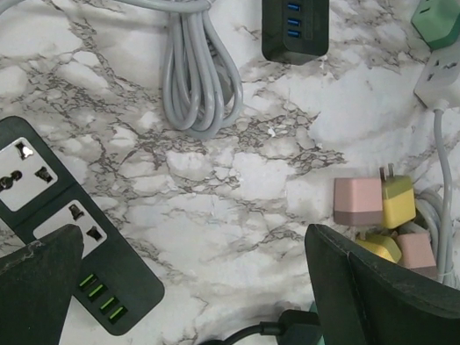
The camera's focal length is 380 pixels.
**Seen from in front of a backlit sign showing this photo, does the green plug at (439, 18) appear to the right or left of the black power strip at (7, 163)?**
right

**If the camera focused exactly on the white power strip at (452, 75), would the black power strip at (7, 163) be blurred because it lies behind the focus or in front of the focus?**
in front of the focus

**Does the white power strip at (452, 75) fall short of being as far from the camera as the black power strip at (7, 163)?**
no

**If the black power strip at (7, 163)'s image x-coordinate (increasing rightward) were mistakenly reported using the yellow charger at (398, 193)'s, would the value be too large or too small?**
too large

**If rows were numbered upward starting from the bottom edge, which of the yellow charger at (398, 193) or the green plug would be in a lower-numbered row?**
the yellow charger

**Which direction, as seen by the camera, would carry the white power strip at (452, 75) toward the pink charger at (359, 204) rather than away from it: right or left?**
left

